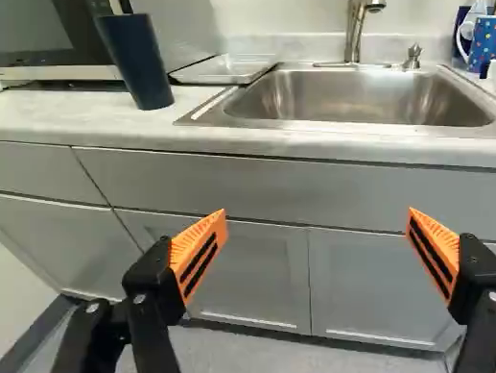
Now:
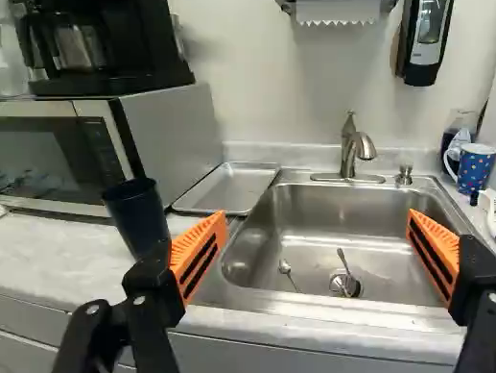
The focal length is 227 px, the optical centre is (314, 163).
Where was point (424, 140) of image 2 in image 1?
[437, 24]
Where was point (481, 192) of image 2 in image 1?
[493, 61]
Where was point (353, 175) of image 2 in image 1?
[358, 60]
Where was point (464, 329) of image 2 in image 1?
[468, 138]
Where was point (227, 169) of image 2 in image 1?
[226, 61]
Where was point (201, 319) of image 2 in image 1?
[204, 134]
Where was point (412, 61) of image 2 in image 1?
out of view
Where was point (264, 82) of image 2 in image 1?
out of view
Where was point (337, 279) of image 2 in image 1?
hidden
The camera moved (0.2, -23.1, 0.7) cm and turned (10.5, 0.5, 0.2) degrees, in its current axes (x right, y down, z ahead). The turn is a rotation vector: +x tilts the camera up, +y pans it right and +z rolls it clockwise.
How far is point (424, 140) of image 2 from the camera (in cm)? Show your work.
Match in image 1: (437, 24)
Lens distortion: small
Corrected for the turn = (437, 24) rotated by (-10.5, -0.5, -0.2) degrees = (424, 76)
Parallax in y = 76 - 140 = -64 px
Pixels from centre = 76 - 163 = -87 px
Depth = (focal length * move down - pixels from centre * move ahead) / parallax = (227 * (-23.1) - (-87) * 0.7) / (-64) = (-5243.7 - (-60.9)) / (-64) = -5182.8 / (-64) = 81.0 cm
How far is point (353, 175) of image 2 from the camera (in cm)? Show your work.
Match in image 1: (358, 60)
Lens distortion: small
Corrected for the turn = (358, 60) rotated by (-10.5, -0.5, -0.2) degrees = (353, 107)
Parallax in y = 107 - 175 = -68 px
Pixels from centre = 107 - 163 = -56 px
Depth = (focal length * move down - pixels from centre * move ahead) / parallax = (227 * (-23.1) - (-56) * 0.7) / (-68) = (-5243.7 - (-39.2)) / (-68) = -5204.5 / (-68) = 76.5 cm
